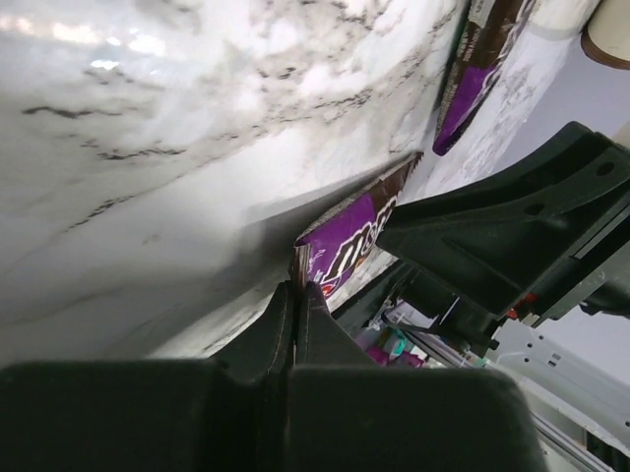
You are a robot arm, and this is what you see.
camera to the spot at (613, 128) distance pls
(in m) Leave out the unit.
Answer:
0.637
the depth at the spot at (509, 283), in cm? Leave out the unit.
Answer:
20.6
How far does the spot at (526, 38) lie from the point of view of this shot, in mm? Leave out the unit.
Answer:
273
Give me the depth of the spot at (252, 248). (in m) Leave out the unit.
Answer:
0.131
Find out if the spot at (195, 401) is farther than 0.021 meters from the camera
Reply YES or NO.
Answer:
YES
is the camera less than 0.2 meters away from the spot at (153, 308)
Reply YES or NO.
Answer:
YES
